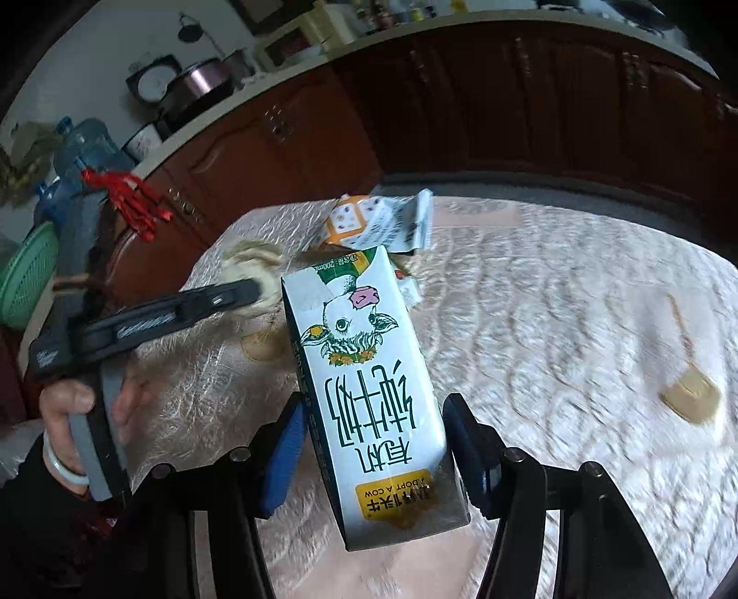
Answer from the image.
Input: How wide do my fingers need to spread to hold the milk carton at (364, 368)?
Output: About 0.047 m
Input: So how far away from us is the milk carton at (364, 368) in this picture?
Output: About 0.101 m
